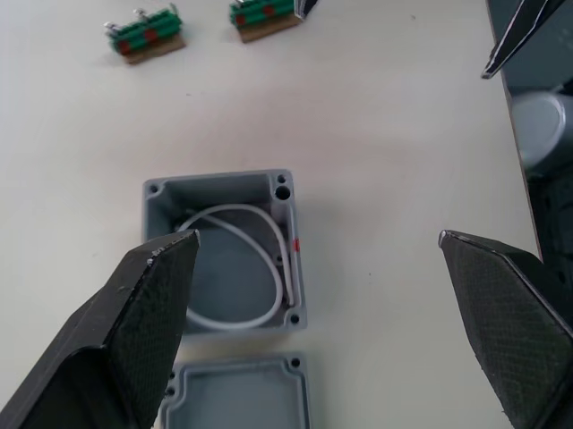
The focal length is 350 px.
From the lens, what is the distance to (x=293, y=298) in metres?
0.163

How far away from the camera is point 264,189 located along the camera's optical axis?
0.179m

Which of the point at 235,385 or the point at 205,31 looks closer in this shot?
the point at 235,385

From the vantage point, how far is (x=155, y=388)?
0.070m

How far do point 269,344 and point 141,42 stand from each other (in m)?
0.206

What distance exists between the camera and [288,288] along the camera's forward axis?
0.555 feet

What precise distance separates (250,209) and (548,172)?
13.89 inches

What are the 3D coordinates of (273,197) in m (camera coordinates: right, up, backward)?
(-0.007, 0.007, -0.165)

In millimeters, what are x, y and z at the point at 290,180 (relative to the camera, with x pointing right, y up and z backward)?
(1, 15, -161)

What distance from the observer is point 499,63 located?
4.75 inches

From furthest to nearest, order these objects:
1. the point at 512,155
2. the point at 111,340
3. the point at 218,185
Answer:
the point at 512,155 > the point at 218,185 > the point at 111,340

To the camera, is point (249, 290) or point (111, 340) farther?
point (249, 290)

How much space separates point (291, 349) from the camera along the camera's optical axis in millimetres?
182

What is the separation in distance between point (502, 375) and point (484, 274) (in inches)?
0.84

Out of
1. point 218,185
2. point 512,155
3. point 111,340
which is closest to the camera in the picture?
point 111,340

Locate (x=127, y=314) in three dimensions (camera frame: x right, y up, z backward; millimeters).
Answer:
(-28, -18, -61)

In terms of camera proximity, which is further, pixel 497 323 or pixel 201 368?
pixel 201 368

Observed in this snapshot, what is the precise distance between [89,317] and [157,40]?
226 millimetres

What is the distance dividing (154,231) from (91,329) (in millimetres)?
117

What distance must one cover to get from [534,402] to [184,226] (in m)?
0.166

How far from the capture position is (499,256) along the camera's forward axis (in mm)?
75

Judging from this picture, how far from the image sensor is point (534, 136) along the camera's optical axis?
0.366 meters

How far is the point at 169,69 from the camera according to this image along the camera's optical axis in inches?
9.28
